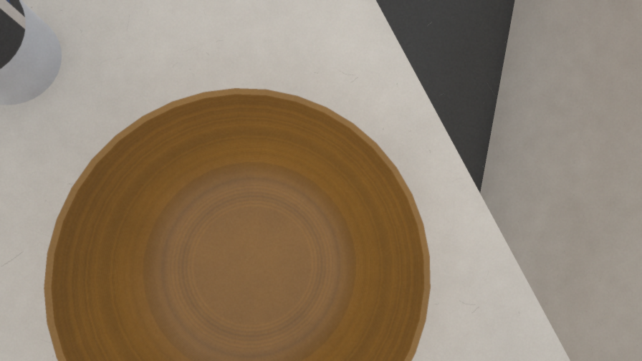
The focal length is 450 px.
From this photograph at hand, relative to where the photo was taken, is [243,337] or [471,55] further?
[471,55]

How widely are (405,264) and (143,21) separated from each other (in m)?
0.219

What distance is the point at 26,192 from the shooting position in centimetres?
26.2

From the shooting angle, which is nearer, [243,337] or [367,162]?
[367,162]

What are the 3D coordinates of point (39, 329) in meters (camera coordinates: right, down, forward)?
(-0.160, 0.084, 0.253)

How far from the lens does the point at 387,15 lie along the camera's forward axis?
970 mm

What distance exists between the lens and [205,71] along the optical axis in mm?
282

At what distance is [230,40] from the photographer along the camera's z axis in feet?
0.941

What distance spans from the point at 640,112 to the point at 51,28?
0.611 meters

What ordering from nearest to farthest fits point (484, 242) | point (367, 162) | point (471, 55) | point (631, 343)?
point (367, 162) → point (484, 242) → point (631, 343) → point (471, 55)

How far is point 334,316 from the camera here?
10.05 inches

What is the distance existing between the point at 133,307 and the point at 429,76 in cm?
84.8

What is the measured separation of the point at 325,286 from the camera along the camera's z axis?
26.4 centimetres

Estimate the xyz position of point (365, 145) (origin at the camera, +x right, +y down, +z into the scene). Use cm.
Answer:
(2.2, -1.7, 21.7)

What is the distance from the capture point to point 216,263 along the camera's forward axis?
263 mm

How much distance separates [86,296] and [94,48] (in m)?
0.155

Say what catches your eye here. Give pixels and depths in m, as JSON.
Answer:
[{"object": "bowl", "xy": [238, 240], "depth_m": 0.266}]

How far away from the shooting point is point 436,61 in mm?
966
